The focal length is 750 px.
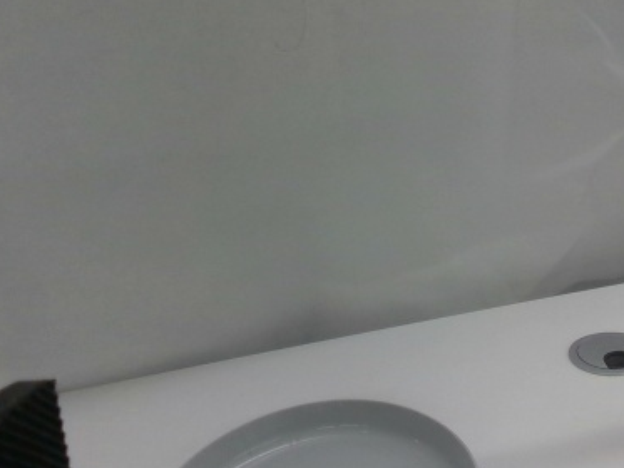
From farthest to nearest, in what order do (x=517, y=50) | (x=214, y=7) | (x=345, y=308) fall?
(x=345, y=308) > (x=517, y=50) > (x=214, y=7)

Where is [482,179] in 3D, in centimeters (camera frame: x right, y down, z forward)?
(14.1, -4.5, 61.9)

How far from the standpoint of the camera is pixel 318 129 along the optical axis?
0.585 metres

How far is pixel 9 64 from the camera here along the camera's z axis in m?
0.545

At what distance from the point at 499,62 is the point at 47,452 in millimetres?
535

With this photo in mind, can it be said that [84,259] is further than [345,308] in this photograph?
No

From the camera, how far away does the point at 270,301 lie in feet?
2.068

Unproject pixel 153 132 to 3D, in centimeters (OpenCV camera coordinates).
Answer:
(-11.9, -7.6, 57.2)

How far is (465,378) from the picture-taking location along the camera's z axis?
534 mm

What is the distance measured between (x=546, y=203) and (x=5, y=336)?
0.455 meters

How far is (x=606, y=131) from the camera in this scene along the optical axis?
62.2 cm

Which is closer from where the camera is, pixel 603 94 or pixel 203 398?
pixel 203 398

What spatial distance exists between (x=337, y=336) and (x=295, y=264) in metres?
0.078

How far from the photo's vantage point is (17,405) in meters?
0.107

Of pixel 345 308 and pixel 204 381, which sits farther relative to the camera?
pixel 345 308

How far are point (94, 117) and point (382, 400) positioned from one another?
0.960ft

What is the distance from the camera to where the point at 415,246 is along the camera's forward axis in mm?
630

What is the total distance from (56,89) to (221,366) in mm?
247

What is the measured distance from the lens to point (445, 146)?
60.4 cm

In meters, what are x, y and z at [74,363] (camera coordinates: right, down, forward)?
(-0.193, 0.105, 0.626)

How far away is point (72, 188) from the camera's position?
57.9 centimetres

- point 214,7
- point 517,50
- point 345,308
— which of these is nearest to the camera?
point 214,7
